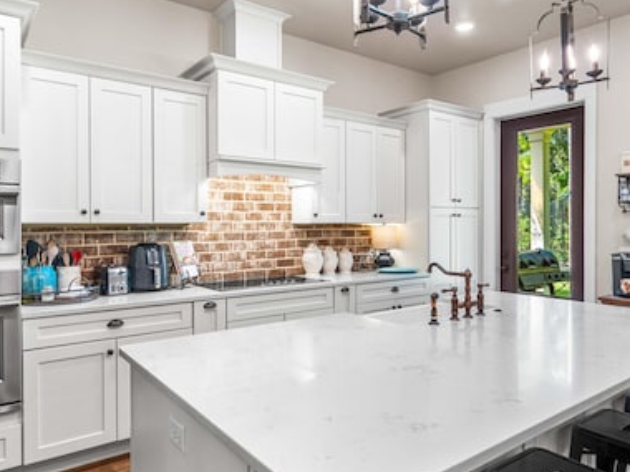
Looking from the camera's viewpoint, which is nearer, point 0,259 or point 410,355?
point 410,355

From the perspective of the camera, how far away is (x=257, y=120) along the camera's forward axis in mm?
3641

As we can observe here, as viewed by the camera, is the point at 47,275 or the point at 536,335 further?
the point at 47,275

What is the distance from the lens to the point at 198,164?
11.6 feet

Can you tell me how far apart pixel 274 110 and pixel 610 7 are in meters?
2.62

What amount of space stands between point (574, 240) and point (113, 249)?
3.67m

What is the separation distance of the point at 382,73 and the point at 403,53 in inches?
12.8

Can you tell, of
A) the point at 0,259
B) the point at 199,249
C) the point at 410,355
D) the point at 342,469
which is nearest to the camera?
the point at 342,469

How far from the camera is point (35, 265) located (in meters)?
3.06

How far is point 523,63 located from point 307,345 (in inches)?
153

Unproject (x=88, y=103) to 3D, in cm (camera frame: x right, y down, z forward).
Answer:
(-134, -79, 310)

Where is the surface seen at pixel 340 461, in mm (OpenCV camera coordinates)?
(49, 419, 957)

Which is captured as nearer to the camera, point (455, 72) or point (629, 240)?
point (629, 240)

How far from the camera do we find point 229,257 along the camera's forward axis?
3995mm

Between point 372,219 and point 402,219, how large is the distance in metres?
0.38

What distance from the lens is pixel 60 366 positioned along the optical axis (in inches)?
109

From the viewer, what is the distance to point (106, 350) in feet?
9.52

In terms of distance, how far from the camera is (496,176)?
16.0ft

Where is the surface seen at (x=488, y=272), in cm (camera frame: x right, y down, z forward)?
(167, 35, 492)

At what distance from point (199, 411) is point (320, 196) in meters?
3.11

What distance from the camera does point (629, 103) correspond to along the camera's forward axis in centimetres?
391

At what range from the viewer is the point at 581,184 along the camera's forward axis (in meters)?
4.32

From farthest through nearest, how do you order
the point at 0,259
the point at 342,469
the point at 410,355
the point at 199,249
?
the point at 199,249, the point at 0,259, the point at 410,355, the point at 342,469
